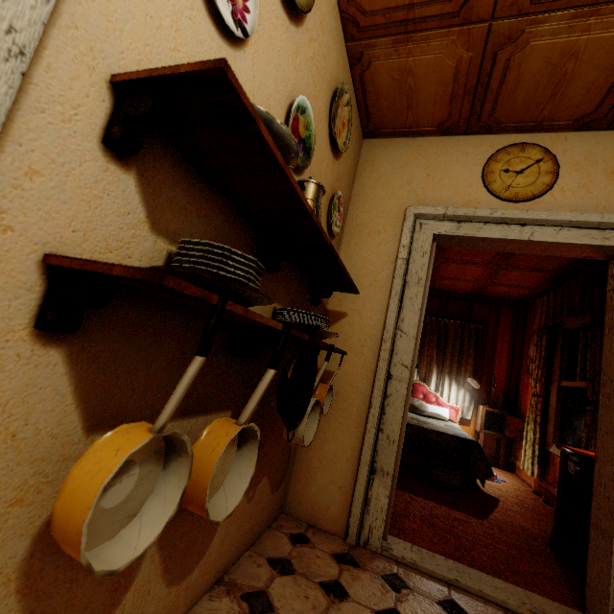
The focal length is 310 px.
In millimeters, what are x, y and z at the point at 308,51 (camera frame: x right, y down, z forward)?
(7, -1182, 1419)

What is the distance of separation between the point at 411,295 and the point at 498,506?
271cm

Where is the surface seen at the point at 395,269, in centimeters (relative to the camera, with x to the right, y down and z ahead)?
(63, -27, 219)

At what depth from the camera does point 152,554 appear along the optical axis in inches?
38.2

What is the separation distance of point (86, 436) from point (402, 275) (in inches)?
76.7

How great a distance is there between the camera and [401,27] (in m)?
1.69

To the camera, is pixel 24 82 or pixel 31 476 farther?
pixel 31 476

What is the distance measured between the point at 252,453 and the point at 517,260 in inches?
175

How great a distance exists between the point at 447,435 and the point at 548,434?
4.23ft

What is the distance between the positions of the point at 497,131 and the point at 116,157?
2.54 m

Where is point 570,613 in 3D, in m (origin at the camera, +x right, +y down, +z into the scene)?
(1.44, 1.68, 1.68)

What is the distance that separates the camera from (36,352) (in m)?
0.59

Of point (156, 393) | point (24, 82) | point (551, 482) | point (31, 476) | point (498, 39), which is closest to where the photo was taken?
point (24, 82)

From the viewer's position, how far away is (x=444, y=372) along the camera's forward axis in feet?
18.7

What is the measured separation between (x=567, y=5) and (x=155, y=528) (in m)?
2.56

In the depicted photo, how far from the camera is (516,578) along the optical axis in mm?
1950

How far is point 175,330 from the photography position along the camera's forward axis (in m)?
0.91

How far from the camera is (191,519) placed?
1.14m

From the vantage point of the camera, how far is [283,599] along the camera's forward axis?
1376 millimetres

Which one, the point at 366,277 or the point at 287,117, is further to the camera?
the point at 366,277

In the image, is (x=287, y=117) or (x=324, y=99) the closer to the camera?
(x=287, y=117)

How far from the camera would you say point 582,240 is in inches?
75.2

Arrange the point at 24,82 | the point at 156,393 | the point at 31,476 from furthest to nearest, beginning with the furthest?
the point at 156,393 > the point at 31,476 > the point at 24,82
